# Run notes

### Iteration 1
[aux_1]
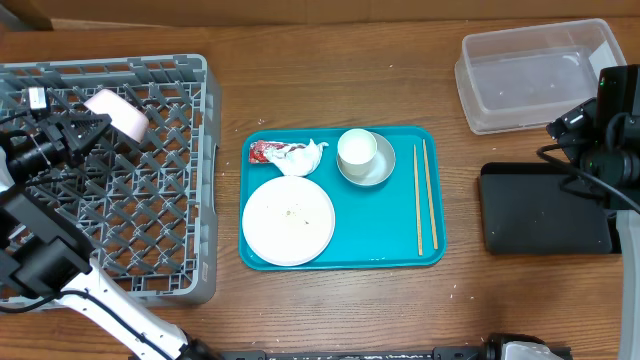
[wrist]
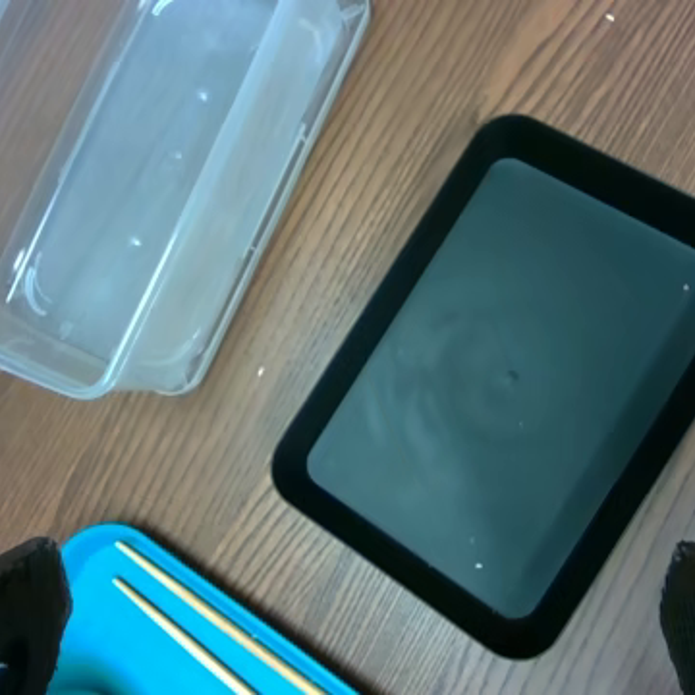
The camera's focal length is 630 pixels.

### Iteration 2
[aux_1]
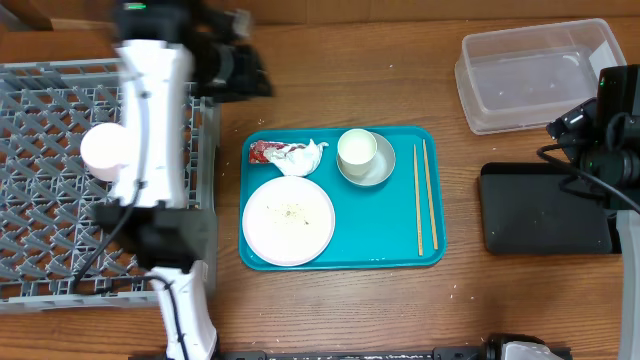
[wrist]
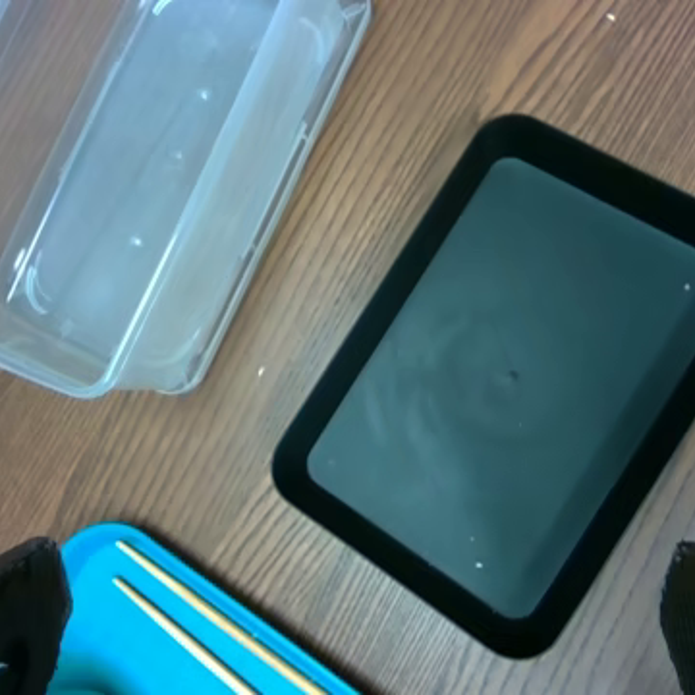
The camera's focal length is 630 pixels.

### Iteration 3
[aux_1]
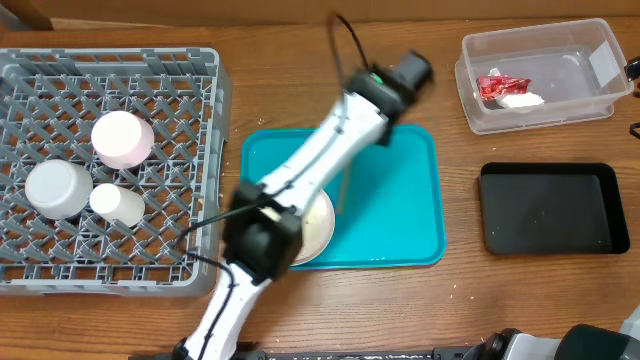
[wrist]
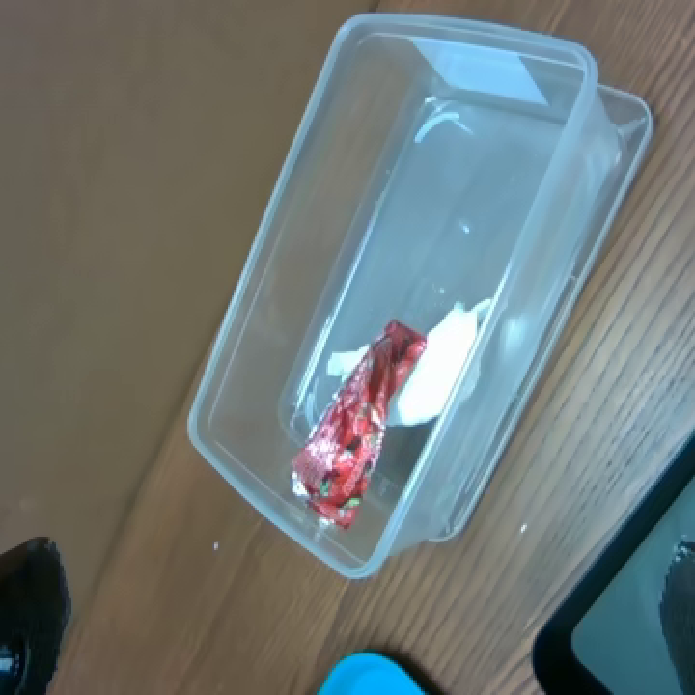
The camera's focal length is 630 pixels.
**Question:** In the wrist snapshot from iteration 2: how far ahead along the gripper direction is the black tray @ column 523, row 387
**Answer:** Roughly 26.9 centimetres

